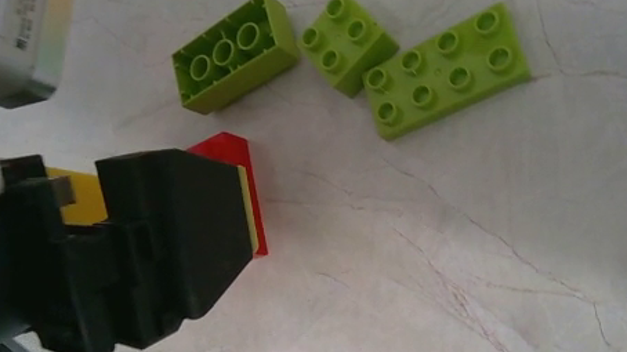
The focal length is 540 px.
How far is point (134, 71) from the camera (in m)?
0.338
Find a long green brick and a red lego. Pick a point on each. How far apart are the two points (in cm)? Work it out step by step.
Long green brick: at (473, 61), depth ≈ 21.5 cm
Red lego: at (228, 148), depth ≈ 27.1 cm
Offset across the image ≈ 10.6 cm
Depth offset = 27.1 - 21.5 = 5.6 cm
Distance = sqrt(offset across the image^2 + depth offset^2) = sqrt(10.6^2 + 5.6^2) = 12.0 cm
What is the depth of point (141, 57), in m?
0.335
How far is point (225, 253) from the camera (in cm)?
19.9
